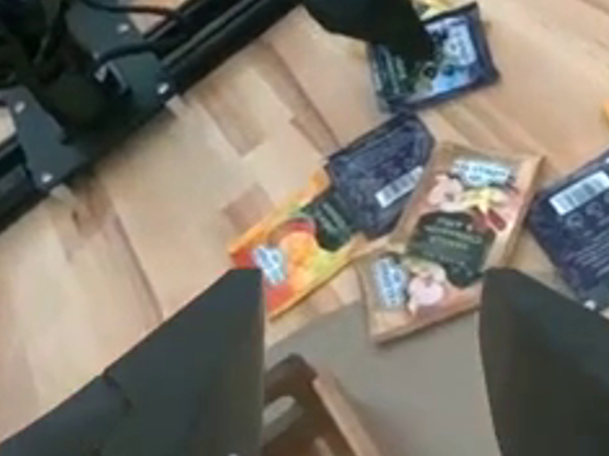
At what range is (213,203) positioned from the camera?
547mm

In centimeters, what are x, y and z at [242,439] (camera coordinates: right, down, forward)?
(-0.6, 2.1, 8.6)

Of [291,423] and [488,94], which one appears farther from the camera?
[488,94]

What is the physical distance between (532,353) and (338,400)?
28.7 cm

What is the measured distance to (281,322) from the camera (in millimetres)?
468

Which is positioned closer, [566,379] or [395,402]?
[566,379]

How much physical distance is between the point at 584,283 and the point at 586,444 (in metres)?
0.335

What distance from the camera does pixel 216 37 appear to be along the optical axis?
24.65 inches

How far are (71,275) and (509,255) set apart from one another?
11.81 inches

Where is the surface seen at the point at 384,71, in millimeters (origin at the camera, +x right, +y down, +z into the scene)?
(52, -102, 539)

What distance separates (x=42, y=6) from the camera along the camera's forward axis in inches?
21.43

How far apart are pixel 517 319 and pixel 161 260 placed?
0.460 meters

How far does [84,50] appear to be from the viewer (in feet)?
1.941

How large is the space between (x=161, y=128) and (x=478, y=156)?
0.832ft

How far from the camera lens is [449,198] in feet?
1.493

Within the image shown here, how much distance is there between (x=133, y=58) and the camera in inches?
24.49

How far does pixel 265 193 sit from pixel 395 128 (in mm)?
91

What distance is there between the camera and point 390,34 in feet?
1.521

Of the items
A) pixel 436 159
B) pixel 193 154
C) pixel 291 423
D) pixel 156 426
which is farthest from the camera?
pixel 193 154

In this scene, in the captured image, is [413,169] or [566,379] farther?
[413,169]

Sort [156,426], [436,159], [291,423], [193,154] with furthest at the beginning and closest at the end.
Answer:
[193,154] > [436,159] > [291,423] > [156,426]

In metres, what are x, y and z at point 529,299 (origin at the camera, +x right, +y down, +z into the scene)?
(0.025, 0.008, 0.095)

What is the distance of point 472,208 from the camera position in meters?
0.443
